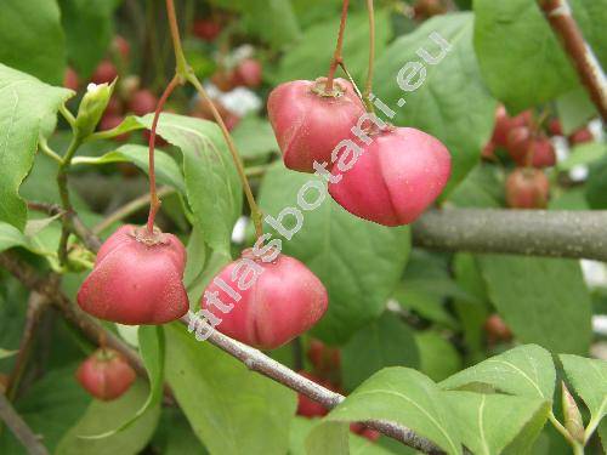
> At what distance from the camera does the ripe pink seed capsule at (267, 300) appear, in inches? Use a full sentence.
The estimated depth of the ripe pink seed capsule at (267, 300) from the camera is 5.9 in.
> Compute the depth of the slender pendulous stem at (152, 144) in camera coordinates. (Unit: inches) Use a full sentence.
Relative to the camera, the slender pendulous stem at (152, 144) sits at a depth of 6.2 in.
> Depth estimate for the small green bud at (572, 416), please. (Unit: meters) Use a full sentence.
The small green bud at (572, 416) lies at roughly 0.149 m from the camera.
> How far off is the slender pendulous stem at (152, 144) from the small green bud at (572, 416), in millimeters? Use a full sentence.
Measured in 3D, the distance from the small green bud at (572, 416) to the slender pendulous stem at (152, 144) is 51 mm.
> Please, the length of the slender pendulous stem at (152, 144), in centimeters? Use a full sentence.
In real life, the slender pendulous stem at (152, 144) is about 1.7 cm long.
